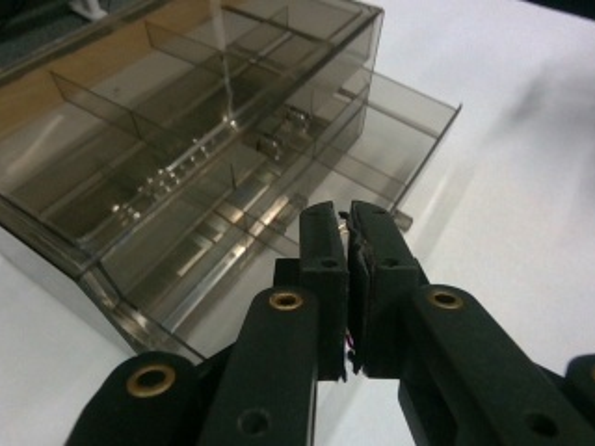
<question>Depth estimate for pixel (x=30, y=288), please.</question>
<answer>24 centimetres.</answer>
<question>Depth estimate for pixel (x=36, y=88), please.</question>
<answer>22 centimetres.</answer>
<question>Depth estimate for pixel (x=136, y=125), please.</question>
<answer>21 centimetres.</answer>
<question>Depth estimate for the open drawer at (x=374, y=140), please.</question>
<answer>33 centimetres.</answer>
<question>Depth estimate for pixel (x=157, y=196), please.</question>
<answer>16 centimetres.</answer>
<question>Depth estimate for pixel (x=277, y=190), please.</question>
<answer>24 centimetres.</answer>
